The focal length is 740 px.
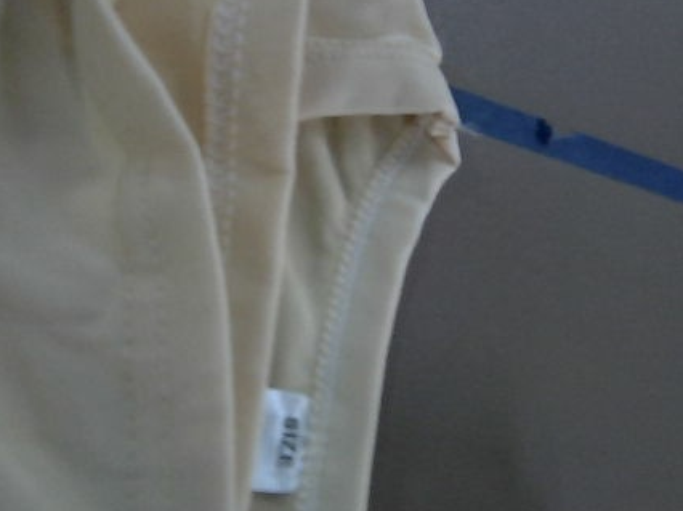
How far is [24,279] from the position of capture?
137mm

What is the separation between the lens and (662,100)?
21.4cm

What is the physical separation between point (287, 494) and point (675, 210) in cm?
13.5

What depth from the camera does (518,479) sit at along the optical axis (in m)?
0.176

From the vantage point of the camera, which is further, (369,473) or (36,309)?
(369,473)

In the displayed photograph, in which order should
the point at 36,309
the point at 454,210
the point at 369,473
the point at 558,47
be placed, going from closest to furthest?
the point at 36,309 → the point at 369,473 → the point at 454,210 → the point at 558,47

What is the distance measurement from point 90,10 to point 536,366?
0.418 ft

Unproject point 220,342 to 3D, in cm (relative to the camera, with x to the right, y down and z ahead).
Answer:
(-2.3, 1.7, 14.6)

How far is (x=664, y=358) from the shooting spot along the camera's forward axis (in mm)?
196

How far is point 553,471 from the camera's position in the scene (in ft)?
0.588

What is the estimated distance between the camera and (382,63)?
6.63 inches

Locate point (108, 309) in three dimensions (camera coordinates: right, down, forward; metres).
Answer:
(-0.043, 0.010, 0.141)

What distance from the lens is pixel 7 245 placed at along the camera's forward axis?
137mm

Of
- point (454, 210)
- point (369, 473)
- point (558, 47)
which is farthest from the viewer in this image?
point (558, 47)

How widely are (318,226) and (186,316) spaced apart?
38 mm

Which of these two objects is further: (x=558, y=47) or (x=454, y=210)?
(x=558, y=47)

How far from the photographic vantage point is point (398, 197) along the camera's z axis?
17.4 centimetres

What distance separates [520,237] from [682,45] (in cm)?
8.9

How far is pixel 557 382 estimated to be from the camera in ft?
0.605

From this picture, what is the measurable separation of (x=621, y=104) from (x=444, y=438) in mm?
109

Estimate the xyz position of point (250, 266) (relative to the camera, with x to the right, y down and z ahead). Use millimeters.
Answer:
(-18, 2, 154)

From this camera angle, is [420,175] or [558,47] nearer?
[420,175]

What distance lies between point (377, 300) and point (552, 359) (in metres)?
0.051
